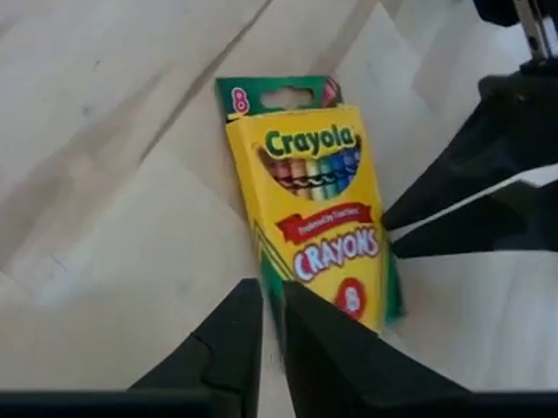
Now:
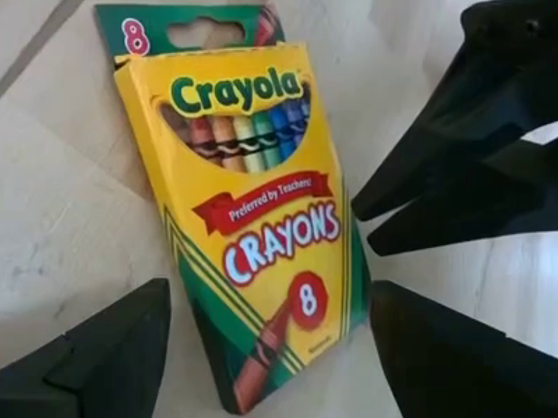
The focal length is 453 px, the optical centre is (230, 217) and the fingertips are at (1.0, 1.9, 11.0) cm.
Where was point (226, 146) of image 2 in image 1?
[300, 181]
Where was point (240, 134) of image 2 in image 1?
[309, 172]
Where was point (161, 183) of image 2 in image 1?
[255, 204]
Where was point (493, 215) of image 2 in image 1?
[486, 234]
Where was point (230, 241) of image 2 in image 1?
[299, 249]
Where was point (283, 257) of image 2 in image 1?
[335, 265]
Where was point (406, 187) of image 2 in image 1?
[424, 207]
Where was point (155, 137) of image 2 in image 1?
[253, 172]
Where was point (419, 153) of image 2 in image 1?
[436, 183]
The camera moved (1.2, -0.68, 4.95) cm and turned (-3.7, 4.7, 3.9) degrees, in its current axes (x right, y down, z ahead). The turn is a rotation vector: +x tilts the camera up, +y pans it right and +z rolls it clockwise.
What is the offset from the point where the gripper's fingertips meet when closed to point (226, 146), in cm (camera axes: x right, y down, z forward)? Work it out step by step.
Same point in image 1: (300, 181)
Lens distortion: small
Corrected for the turn = (300, 181) rotated by (3.7, -4.7, -3.9) degrees = (259, 148)
Disparity in x = 259 - 226 = 33 px
Pixels from centre = 259 - 230 = 29 px
Depth = (focal length * move right - pixels from centre * move ahead) / disparity = (453 * 1.2 - 29 * 4.95) / 33 = (543.6 - 143.55) / 33 = 400.05 / 33 = 12.1 cm
Right of the camera = (x - centre x) * depth / focal length = (226 - 230) * 12.1 / 453 = -0.1 cm
Down from the camera = (y - centre y) * depth / focal length = (146 - 217) * 12.1 / 453 = -1.9 cm
Offset = (right, down, depth) - fingertips = (-0.1, -1.9, 12.1) - (1.0, 1.9, 11.0) = (-1.1, -3.8, 1.1) cm
Between the fingers? no
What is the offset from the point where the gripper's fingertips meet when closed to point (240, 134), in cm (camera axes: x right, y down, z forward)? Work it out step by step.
Same point in image 1: (309, 172)
Lens distortion: small
Corrected for the turn = (309, 172) rotated by (3.7, -4.7, -3.9) degrees = (267, 139)
Disparity in x = 267 - 240 = 27 px
Pixels from centre = 267 - 230 = 37 px
Depth = (focal length * move right - pixels from centre * move ahead) / disparity = (453 * 1.2 - 37 * 4.95) / 27 = (543.6 - 183.15) / 27 = 360.45 / 27 = 13.3 cm
Right of the camera = (x - centre x) * depth / focal length = (240 - 230) * 13.3 / 453 = 0.3 cm
Down from the camera = (y - centre y) * depth / focal length = (134 - 217) * 13.3 / 453 = -2.4 cm
Offset = (right, down, depth) - fingertips = (0.3, -2.4, 13.3) - (1.0, 1.9, 11.0) = (-0.7, -4.3, 2.3) cm
Between the fingers? no
